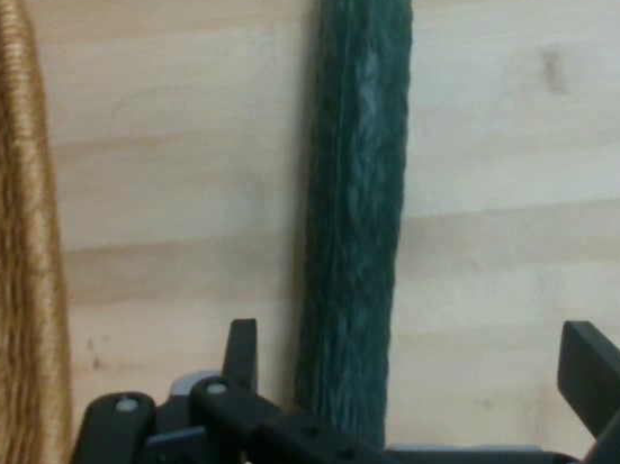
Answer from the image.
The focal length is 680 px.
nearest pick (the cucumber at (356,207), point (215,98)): the cucumber at (356,207)
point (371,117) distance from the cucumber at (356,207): 1.4 inches
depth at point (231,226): 11.5 inches
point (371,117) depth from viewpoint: 10.4 inches
